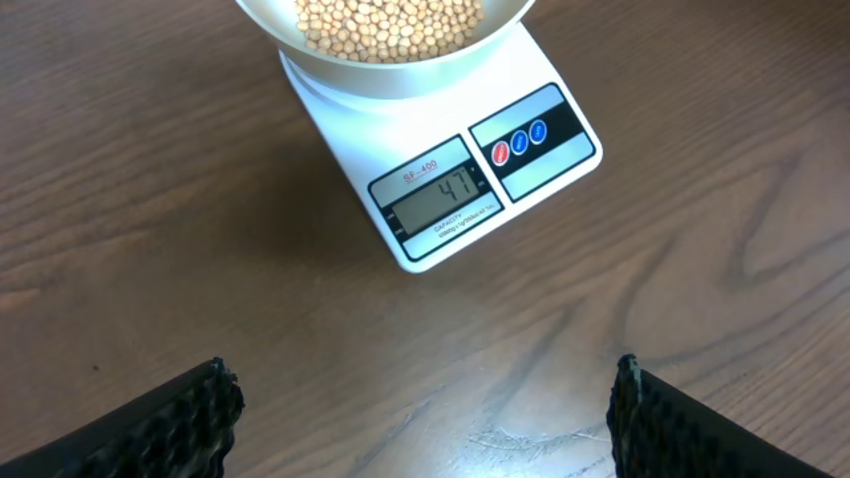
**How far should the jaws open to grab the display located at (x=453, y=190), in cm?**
2.0

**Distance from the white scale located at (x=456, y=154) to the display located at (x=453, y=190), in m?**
0.023

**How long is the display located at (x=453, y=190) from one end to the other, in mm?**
52

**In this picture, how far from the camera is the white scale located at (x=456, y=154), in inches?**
10.7

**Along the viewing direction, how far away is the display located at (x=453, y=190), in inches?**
10.6

